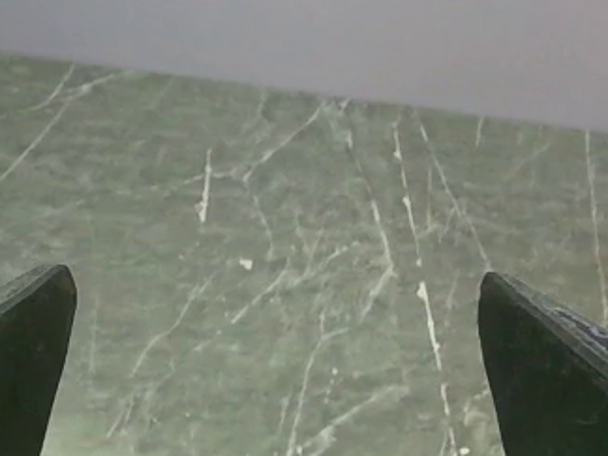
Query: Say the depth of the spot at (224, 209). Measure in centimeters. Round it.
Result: It's 75 centimeters away.
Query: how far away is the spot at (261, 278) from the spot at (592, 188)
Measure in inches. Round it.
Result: It's about 17 inches.
